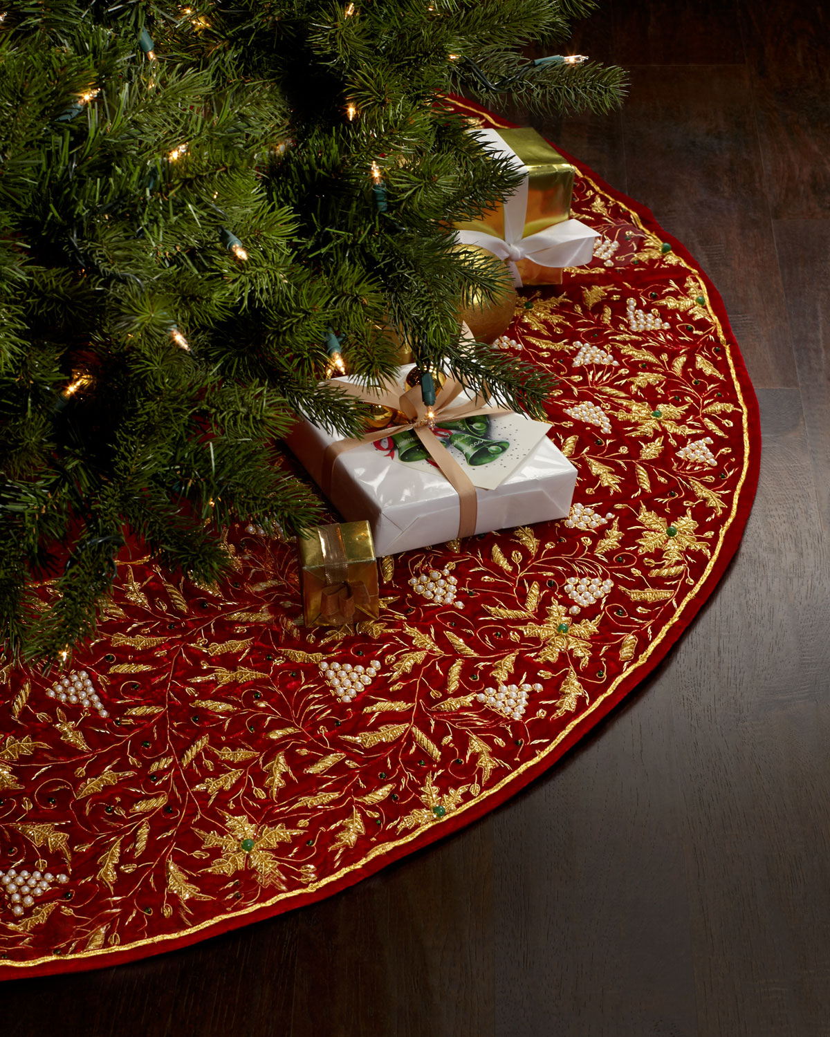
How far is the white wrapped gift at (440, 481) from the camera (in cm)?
250.2
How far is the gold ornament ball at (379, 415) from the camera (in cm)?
251.2
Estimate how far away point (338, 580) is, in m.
2.428
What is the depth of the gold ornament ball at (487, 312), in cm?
267.0
